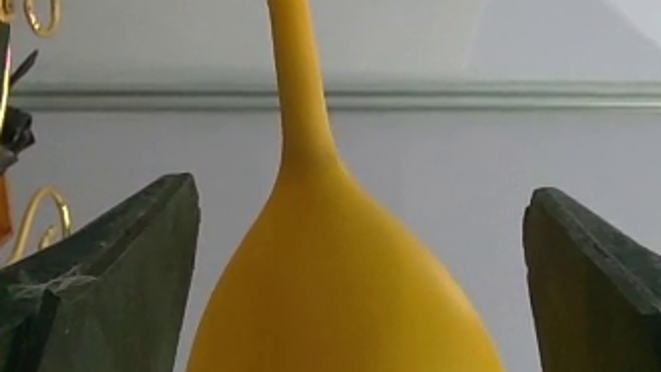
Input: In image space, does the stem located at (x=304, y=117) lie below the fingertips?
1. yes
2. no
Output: 2.
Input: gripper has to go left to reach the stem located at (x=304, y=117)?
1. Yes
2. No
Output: 1.
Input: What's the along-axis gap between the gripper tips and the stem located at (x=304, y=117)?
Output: 1.5 cm
